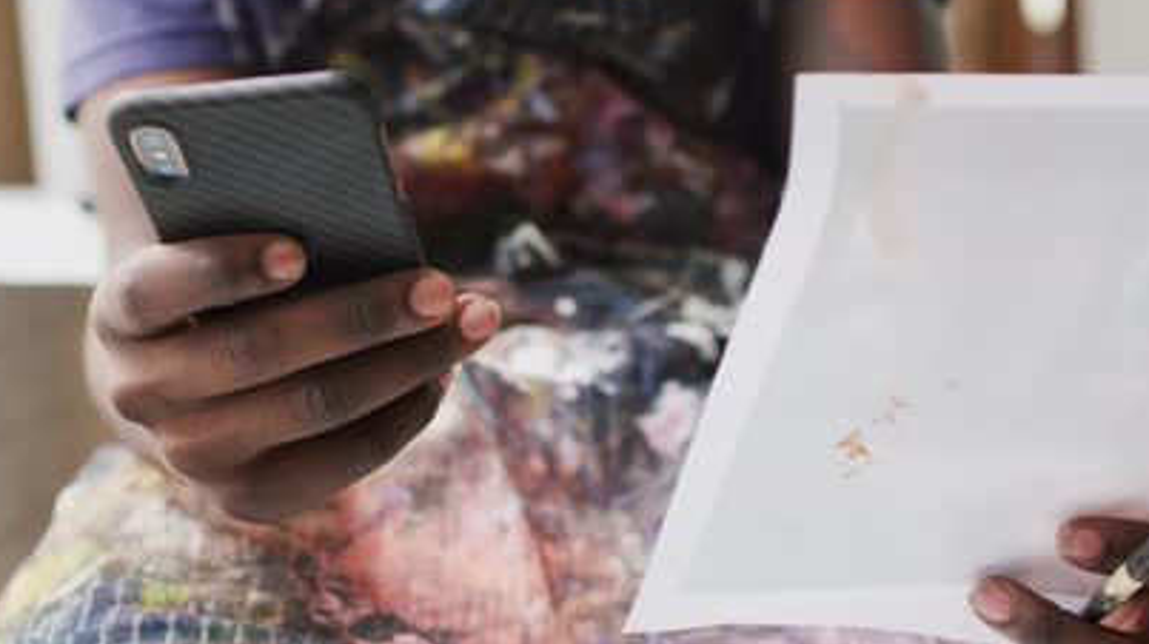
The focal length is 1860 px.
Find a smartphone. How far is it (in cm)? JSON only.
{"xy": [272, 169], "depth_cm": 53.1}
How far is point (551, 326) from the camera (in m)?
0.751
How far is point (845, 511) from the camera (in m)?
0.574
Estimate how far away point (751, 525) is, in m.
0.568
